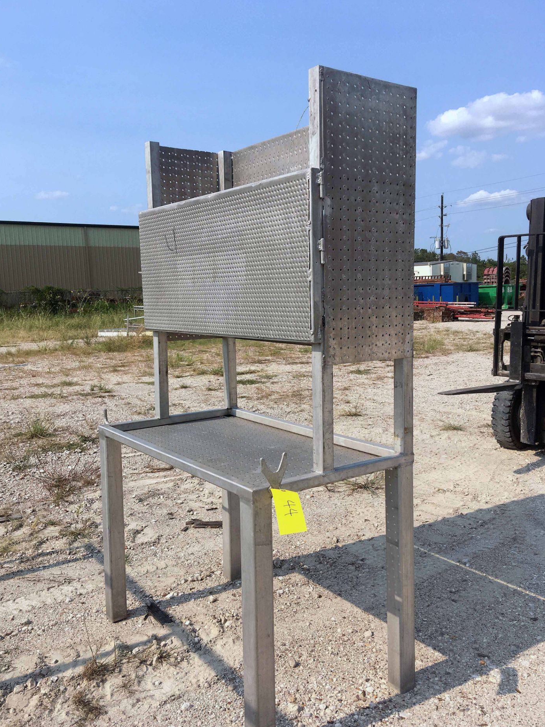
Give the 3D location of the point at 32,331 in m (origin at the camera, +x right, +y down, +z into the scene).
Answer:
(-7.18, -0.97, 18.17)

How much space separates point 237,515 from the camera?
3217mm

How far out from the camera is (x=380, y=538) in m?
3.70

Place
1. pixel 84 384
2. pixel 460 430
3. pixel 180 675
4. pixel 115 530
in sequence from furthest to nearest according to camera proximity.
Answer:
pixel 84 384
pixel 460 430
pixel 115 530
pixel 180 675

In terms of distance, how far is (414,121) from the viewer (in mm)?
2108

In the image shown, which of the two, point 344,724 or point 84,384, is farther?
point 84,384

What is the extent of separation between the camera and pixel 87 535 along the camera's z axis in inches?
148

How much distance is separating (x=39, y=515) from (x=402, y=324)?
118 inches

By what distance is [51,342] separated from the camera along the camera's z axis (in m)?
15.6

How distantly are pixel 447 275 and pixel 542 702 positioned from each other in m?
30.4

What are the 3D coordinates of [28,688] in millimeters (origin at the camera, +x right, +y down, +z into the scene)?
(-950, 1265, 2362)

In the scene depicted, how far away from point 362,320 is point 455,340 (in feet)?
48.6

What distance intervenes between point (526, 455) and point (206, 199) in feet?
13.7

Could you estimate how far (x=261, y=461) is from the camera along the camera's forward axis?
5.90 ft

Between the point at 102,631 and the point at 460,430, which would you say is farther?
the point at 460,430

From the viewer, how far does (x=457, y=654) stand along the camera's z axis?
8.35 ft

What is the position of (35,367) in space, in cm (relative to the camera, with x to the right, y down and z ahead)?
(-442, 7, 1132)

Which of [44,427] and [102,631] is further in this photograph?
[44,427]

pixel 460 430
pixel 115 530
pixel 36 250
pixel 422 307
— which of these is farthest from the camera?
pixel 36 250

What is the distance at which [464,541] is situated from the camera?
364 centimetres

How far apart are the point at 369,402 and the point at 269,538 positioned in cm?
596

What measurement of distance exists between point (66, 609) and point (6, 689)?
22.7 inches

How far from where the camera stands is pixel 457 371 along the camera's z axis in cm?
1045
